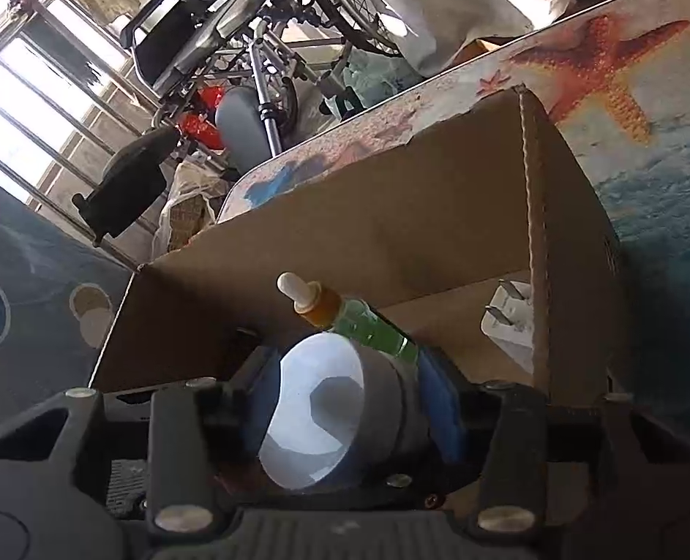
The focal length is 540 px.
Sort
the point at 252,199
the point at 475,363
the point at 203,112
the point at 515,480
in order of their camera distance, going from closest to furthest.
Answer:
the point at 515,480
the point at 475,363
the point at 252,199
the point at 203,112

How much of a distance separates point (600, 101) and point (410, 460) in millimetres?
294

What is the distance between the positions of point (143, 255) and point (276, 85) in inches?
32.64

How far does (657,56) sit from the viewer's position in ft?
1.009

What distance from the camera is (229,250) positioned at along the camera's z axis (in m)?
0.343

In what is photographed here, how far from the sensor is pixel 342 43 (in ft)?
4.597

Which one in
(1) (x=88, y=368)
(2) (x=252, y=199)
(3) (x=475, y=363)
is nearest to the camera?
(3) (x=475, y=363)

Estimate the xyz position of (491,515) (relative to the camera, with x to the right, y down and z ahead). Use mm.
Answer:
(17, 29, 60)

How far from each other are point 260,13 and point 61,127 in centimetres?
85.4

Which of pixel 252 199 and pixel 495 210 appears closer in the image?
pixel 495 210

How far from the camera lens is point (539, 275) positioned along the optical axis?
0.157 metres

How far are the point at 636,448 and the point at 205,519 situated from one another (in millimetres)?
60

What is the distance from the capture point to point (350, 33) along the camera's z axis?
1.359 metres

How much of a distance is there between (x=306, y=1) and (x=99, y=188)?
0.702 metres

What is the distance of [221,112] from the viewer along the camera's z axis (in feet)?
3.813

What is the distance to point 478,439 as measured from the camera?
96 mm

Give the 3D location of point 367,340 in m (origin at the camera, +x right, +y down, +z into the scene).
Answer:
(0.012, 0.032, 0.294)

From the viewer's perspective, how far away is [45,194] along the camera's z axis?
1504mm

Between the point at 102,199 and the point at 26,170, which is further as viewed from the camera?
the point at 26,170

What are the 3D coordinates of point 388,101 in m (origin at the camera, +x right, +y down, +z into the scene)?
(0.044, -0.178, 0.529)

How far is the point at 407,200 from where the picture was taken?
10.53 inches

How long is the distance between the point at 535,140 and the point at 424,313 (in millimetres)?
164

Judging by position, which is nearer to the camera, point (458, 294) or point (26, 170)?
point (458, 294)
